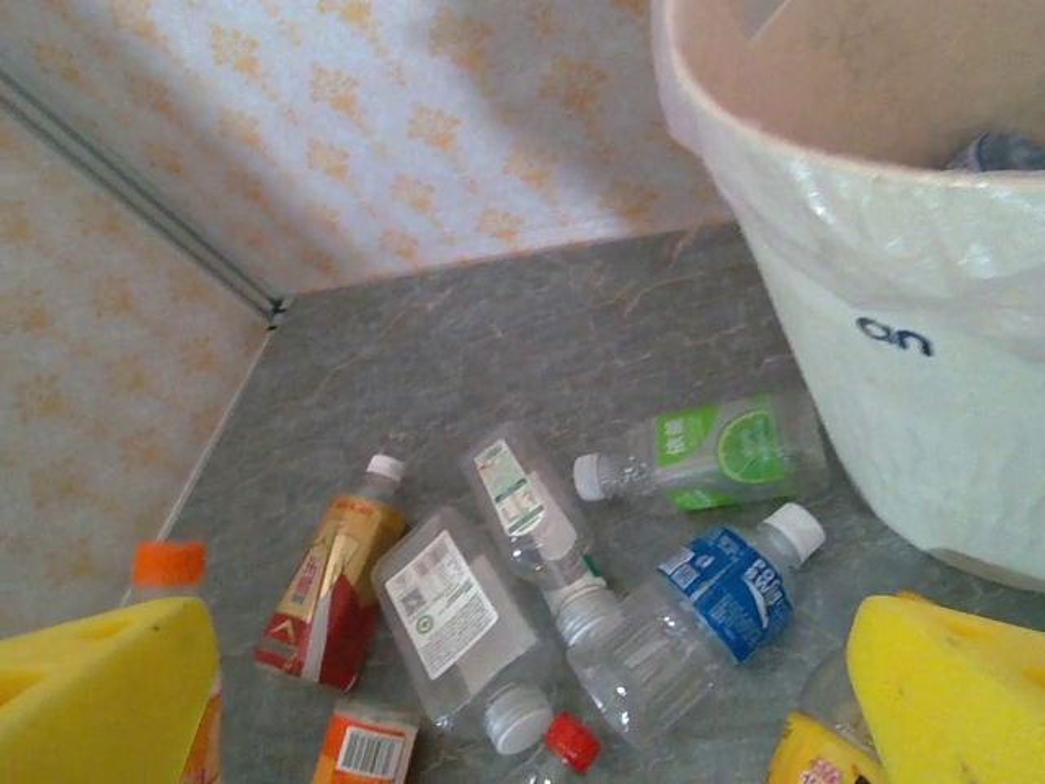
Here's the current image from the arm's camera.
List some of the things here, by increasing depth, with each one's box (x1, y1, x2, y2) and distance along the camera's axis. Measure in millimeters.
1. white trash bin: [653, 0, 1045, 591]; 162 mm
2. clear plastic bottle: [767, 647, 885, 784]; 285 mm
3. clear plastic bottle: [129, 541, 222, 784]; 301 mm
4. orange cap bottle: [132, 541, 206, 591]; 302 mm
5. clear plastic bottle: [947, 132, 1045, 176]; 332 mm
6. clear plastic bottle: [568, 503, 825, 746]; 340 mm
7. clear plastic bottle: [573, 390, 829, 511]; 379 mm
8. clear plastic bottle: [372, 506, 558, 755]; 395 mm
9. clear plastic bottle: [462, 423, 619, 645]; 425 mm
10. clear plastic bottle: [255, 454, 407, 691]; 458 mm

